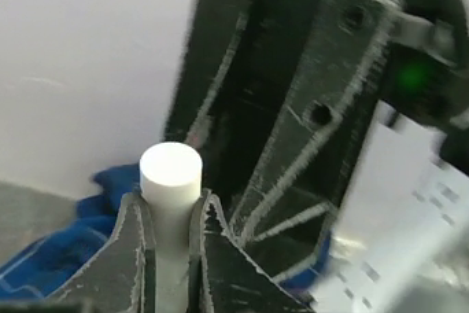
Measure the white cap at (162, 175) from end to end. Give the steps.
Physical span ≈ 1.5 cm
Endpoints: (140, 175), (200, 175)
Span in pixels = 200 - 140 = 60 px
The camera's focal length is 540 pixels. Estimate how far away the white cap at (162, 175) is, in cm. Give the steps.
Distance from the camera = focal length · physical span / span in pixels = 540 · 1.5 / 60 = 13.5 cm
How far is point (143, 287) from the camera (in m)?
0.093
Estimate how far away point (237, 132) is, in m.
0.203
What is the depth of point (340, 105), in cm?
16.8
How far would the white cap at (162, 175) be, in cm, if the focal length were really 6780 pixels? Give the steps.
Distance from the camera = focal length · physical span / span in pixels = 6780 · 1.5 / 60 = 169.5 cm
